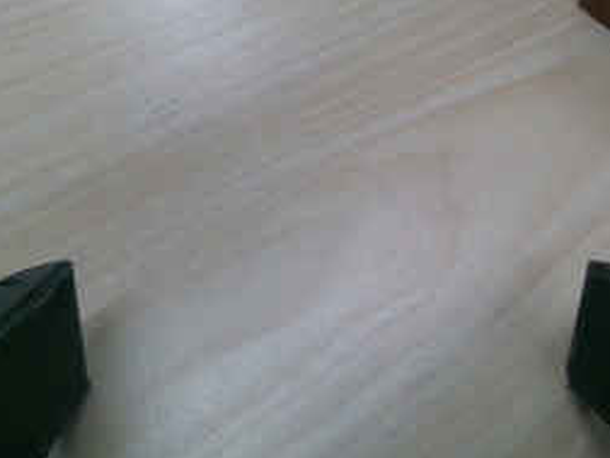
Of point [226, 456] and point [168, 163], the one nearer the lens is point [226, 456].
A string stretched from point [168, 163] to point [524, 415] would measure 10 centimetres.
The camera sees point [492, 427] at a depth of 11 centimetres.
